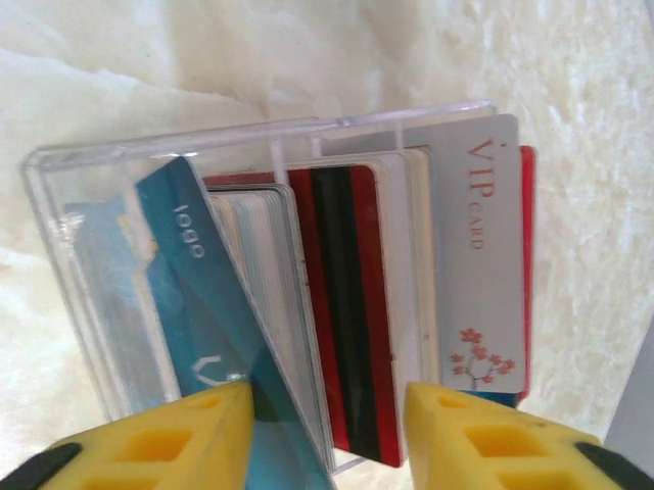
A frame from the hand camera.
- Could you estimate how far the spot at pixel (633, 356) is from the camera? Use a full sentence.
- In this image, the depth of the spot at pixel (633, 356) is roughly 41.6 cm.
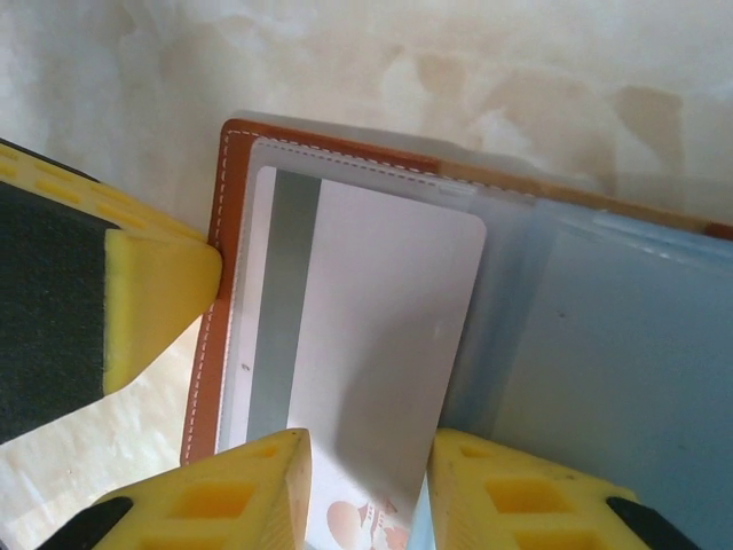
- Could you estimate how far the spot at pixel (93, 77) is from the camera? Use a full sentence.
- In this image, the depth of the spot at pixel (93, 77) is roughly 13.4 cm.
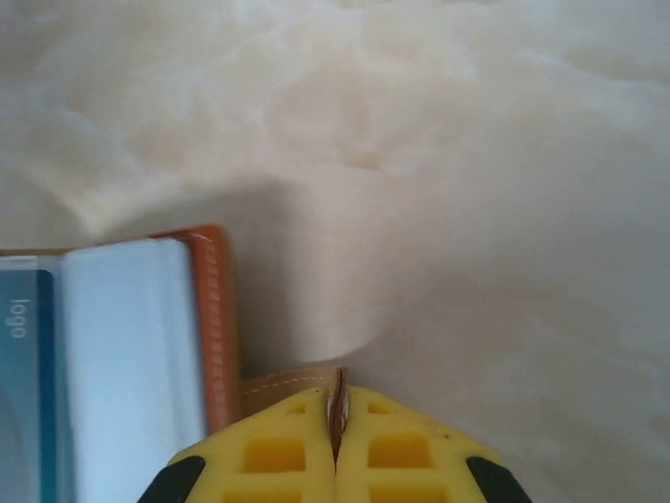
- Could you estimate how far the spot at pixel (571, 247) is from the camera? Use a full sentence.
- In this image, the depth of the spot at pixel (571, 247) is roughly 8.9 cm.
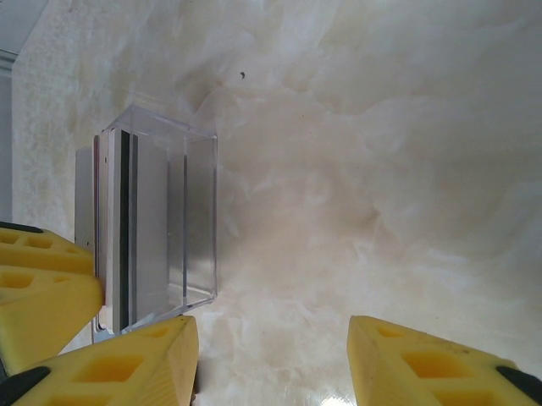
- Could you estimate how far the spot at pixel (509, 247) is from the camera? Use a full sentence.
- In this image, the depth of the spot at pixel (509, 247) is roughly 10.6 cm.
